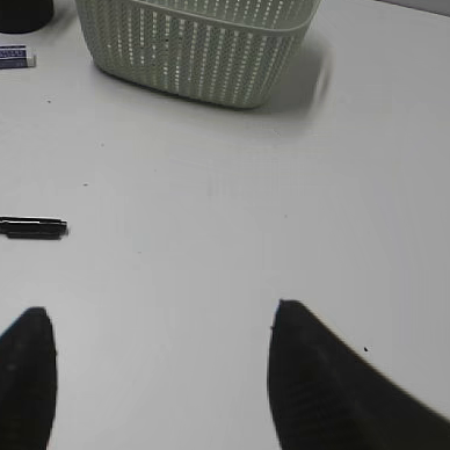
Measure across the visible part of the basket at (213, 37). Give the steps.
Physical size: about 18.4 cm
Edges: (86, 40), (302, 40)
Size in the image = 302 - 86 = 216 px
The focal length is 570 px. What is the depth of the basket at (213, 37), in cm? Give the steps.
Depth = focal length * physical size / size in the image = 570 * 18.4 / 216 = 48.6 cm
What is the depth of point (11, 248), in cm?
40.3
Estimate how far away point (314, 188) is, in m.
0.457
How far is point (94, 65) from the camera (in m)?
0.533
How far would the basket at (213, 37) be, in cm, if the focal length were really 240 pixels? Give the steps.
Depth = focal length * physical size / size in the image = 240 * 18.4 / 216 = 20.4 cm
